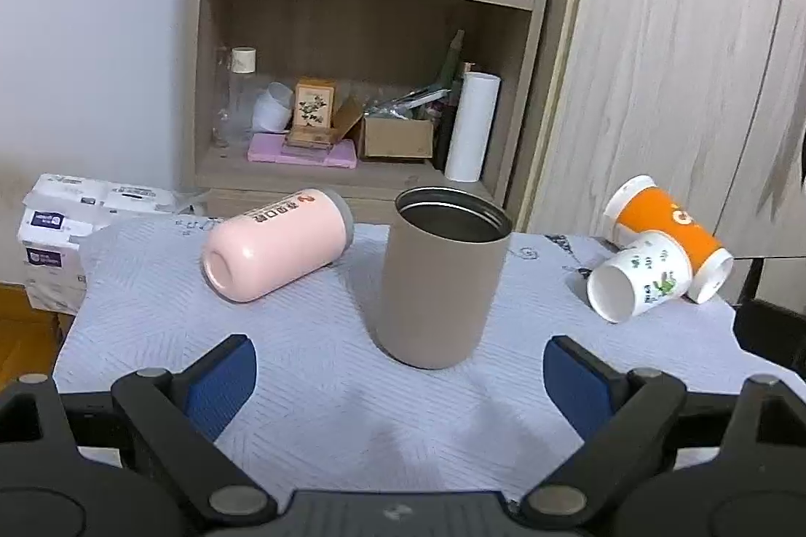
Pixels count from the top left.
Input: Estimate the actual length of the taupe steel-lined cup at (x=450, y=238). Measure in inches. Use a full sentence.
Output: Measured along its longest side, the taupe steel-lined cup at (x=450, y=238) is about 4.6 in.
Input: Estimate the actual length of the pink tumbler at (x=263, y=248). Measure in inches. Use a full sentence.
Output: Measured along its longest side, the pink tumbler at (x=263, y=248) is about 4.7 in.
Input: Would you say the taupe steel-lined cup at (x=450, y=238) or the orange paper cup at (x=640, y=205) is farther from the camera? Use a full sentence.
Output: When the taupe steel-lined cup at (x=450, y=238) and the orange paper cup at (x=640, y=205) are compared by camera distance, the farther is the orange paper cup.
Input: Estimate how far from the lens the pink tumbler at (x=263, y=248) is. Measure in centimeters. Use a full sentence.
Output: The camera is separated from the pink tumbler at (x=263, y=248) by 36.2 cm.
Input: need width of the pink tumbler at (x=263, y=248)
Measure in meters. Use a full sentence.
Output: The pink tumbler at (x=263, y=248) has a width of 0.056 m.
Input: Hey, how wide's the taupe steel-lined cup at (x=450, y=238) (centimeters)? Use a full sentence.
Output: The taupe steel-lined cup at (x=450, y=238) is roughly 6.9 cm across.
